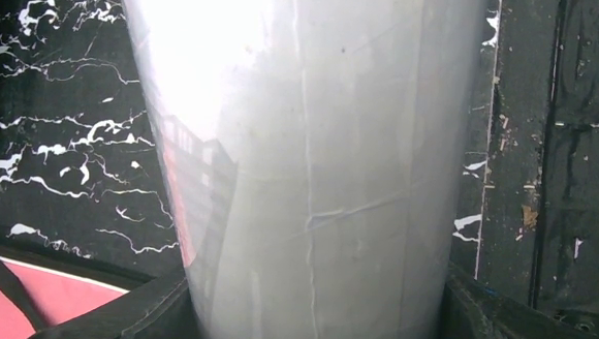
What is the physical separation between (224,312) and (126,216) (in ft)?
0.967

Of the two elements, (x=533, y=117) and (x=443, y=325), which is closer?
(x=443, y=325)

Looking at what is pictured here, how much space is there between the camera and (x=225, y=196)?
7.2 centimetres

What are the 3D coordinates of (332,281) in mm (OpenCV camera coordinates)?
(6, 19, 75)

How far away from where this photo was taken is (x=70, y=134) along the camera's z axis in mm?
380

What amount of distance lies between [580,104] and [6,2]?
467 millimetres

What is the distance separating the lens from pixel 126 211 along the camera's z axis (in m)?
0.355

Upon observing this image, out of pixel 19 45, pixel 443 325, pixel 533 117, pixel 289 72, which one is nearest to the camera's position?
pixel 289 72

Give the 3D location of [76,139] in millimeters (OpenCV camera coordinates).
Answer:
(-180, -24, 377)

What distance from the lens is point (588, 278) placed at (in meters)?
0.252

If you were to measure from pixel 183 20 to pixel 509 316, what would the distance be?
77 mm

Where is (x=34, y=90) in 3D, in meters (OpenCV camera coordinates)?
(-0.223, -0.066, 0.397)

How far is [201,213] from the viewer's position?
0.076 metres

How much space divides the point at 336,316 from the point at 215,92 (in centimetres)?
4.4

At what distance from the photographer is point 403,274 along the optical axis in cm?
7.9

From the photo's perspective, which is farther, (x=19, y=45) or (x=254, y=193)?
(x=19, y=45)

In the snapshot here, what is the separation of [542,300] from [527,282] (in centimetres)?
1.4

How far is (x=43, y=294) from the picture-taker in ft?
1.169

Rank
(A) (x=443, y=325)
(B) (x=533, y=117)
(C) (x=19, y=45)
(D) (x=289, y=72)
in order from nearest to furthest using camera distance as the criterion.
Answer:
(D) (x=289, y=72)
(A) (x=443, y=325)
(B) (x=533, y=117)
(C) (x=19, y=45)

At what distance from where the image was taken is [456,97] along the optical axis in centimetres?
7.2

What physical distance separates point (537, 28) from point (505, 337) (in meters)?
0.265

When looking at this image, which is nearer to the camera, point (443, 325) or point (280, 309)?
point (280, 309)

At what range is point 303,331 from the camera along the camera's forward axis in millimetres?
80
